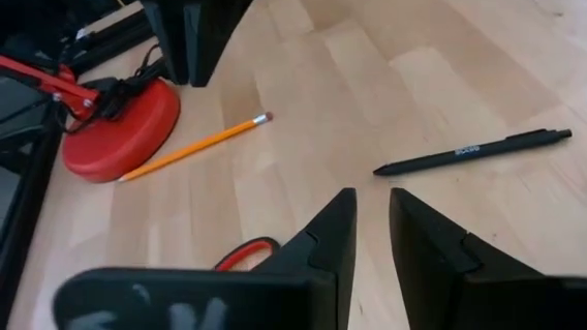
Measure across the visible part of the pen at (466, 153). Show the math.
Actual size ≈ 14.8 cm
Edges: (373, 173), (570, 131)
Size in pixels = √((570 − 373)² + (173 − 131)²) = 201 px
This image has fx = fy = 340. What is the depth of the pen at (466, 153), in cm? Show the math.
Depth = focal length × actual size ÷ size in pixels = 340 × 14.8 ÷ 201 = 25.0 cm
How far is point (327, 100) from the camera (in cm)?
34.5
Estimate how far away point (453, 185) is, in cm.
25.3
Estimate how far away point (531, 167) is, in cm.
24.2
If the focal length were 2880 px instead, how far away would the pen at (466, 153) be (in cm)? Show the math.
Depth = focal length × actual size ÷ size in pixels = 2880 × 14.8 ÷ 201 = 212.1 cm
